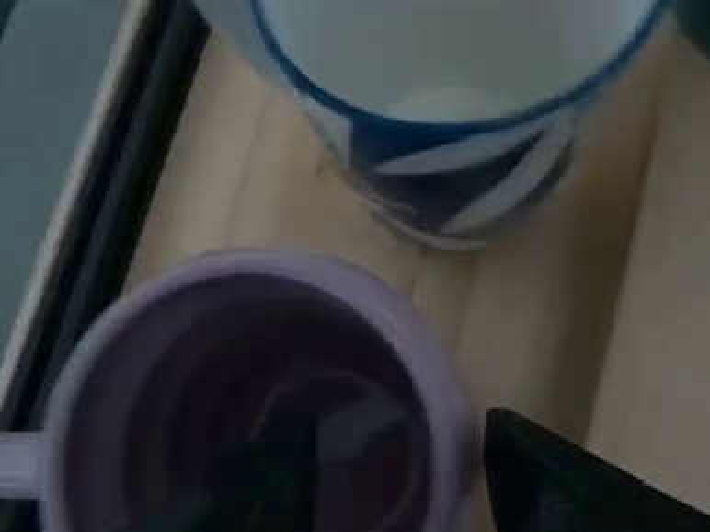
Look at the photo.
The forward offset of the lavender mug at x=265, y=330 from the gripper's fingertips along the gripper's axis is 2.3 cm.
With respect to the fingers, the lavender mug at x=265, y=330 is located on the left.
